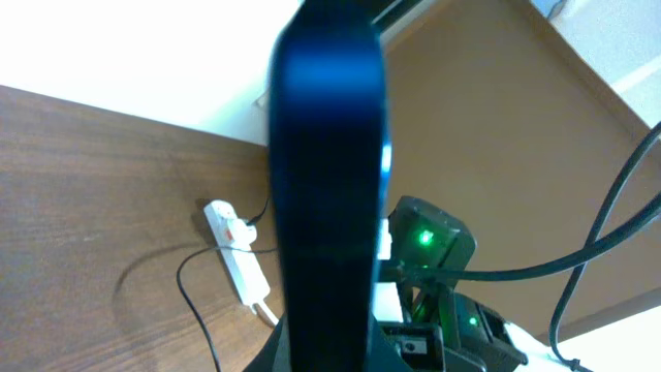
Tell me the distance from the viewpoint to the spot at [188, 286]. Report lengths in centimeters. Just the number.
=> 51.7
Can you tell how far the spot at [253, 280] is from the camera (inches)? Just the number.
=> 24.1
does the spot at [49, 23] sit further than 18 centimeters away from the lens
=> yes
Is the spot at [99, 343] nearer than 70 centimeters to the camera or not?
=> yes
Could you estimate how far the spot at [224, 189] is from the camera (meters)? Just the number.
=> 0.747
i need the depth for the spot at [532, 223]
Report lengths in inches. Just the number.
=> 29.9
